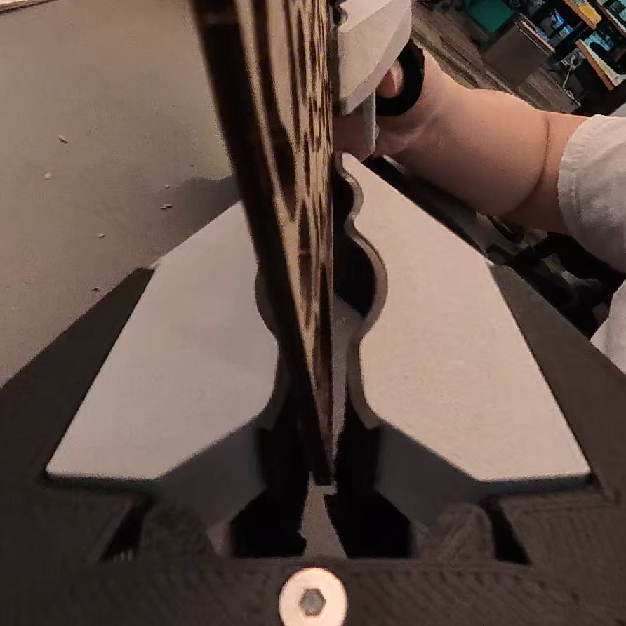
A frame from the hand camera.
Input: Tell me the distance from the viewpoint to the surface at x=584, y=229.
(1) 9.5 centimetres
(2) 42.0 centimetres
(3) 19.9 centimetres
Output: 2
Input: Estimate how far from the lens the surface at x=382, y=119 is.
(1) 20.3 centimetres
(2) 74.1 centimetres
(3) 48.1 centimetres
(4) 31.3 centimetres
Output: 4
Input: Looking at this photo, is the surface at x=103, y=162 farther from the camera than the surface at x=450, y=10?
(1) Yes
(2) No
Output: 2
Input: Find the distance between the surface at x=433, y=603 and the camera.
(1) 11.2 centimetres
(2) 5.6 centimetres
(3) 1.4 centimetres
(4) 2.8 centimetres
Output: 2
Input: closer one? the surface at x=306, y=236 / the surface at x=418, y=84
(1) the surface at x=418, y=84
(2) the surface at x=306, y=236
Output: 2
